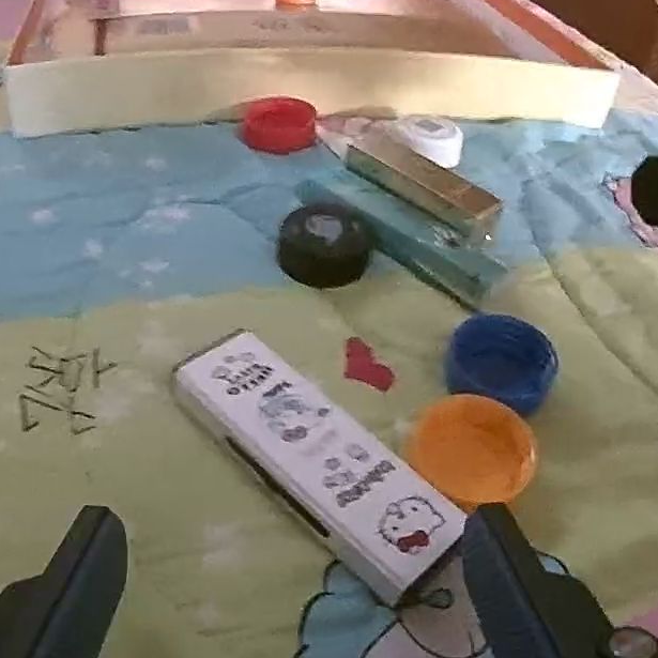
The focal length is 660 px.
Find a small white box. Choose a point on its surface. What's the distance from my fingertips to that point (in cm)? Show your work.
Where the fingertips would meet: pixel (297, 516), depth ≈ 13.1 cm
Small white box: pixel (386, 522), depth ≈ 13.5 cm
Ahead = object depth - fingertip depth = 13.5 - 13.1 = 0.4 cm
Right of the fingertips ≈ 1.9 cm
Down from the fingertips ≈ 0.3 cm
Total distance = √(ahead² + right² + down²) = √(0.4² + 1.9² + 0.3²) = 2.0 cm
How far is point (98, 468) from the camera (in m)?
0.147
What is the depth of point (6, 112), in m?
0.265
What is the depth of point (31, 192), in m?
0.221
